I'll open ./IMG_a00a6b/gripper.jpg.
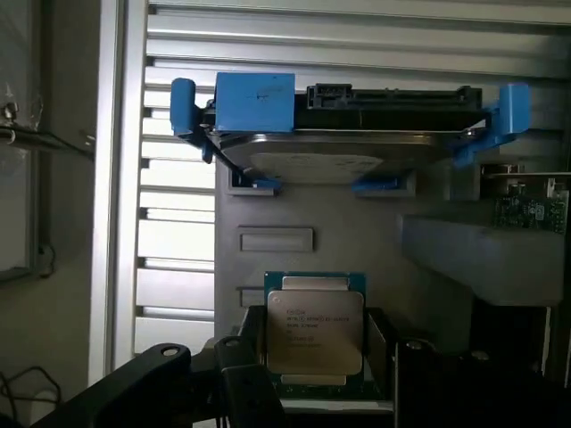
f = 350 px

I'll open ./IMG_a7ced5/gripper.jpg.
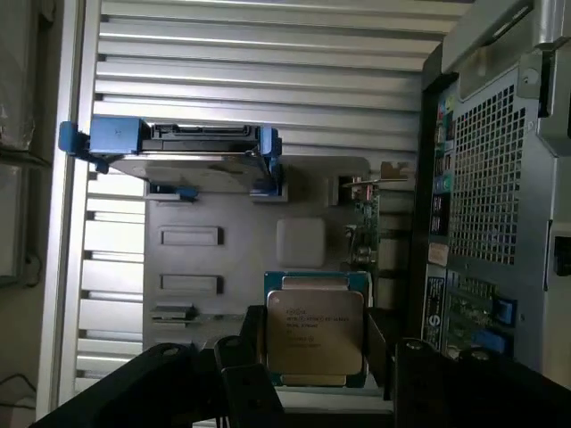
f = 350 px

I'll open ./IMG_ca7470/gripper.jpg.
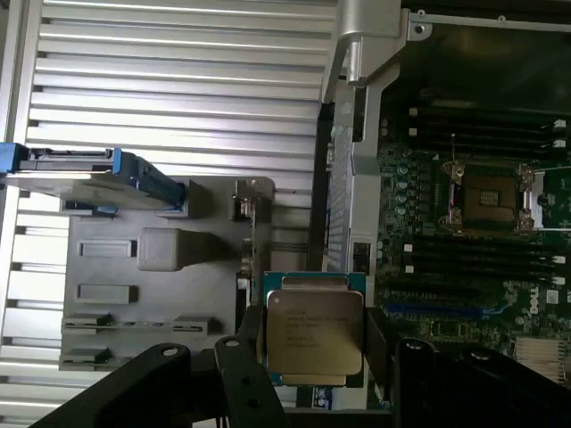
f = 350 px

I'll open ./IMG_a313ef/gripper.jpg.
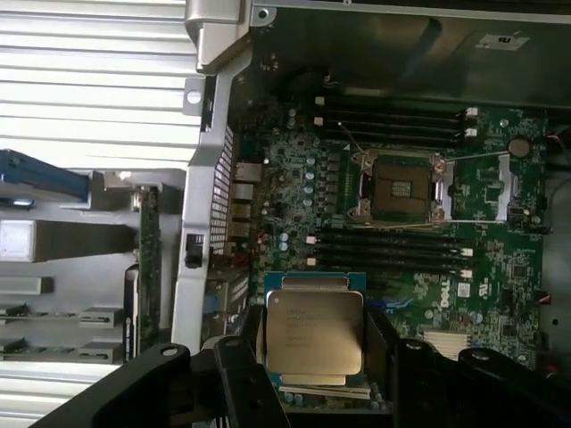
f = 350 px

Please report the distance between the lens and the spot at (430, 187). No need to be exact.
The distance between the lens and the spot at (430, 187) is 348 mm.
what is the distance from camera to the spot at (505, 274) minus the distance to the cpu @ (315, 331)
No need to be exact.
The difference in camera distance, the spot at (505, 274) minus the cpu @ (315, 331), is 209 mm.
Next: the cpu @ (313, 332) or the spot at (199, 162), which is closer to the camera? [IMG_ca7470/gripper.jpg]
Of the cpu @ (313, 332) and the spot at (199, 162), the lower depth value goes to the cpu @ (313, 332).
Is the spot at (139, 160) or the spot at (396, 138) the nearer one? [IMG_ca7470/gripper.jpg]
Between the spot at (139, 160) and the spot at (396, 138), the one closer to the camera is the spot at (139, 160).
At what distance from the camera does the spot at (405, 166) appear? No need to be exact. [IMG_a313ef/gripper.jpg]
The spot at (405, 166) is at a depth of 351 mm.
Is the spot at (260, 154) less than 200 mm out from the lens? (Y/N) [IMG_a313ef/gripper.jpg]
N
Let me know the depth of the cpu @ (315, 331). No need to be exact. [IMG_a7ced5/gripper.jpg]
The depth of the cpu @ (315, 331) is 136 mm.
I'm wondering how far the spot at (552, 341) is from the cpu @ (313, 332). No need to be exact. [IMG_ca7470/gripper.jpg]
The distance separating the cpu @ (313, 332) and the spot at (552, 341) is roughly 341 mm.
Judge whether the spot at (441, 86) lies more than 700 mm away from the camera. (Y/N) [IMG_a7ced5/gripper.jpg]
N
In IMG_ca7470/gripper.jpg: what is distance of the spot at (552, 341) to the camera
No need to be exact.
The estimated depth of the spot at (552, 341) from the camera is 347 mm.
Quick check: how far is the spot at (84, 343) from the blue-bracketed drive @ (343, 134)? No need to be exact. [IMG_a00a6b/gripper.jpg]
Measured point to point, the spot at (84, 343) and the blue-bracketed drive @ (343, 134) are 1280 mm apart.
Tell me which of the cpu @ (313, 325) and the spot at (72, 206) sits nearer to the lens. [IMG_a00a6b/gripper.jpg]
Of the cpu @ (313, 325) and the spot at (72, 206), the shallower in depth is the cpu @ (313, 325).
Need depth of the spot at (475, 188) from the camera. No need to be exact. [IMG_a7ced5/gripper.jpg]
The spot at (475, 188) appears at a camera distance of 247 mm.
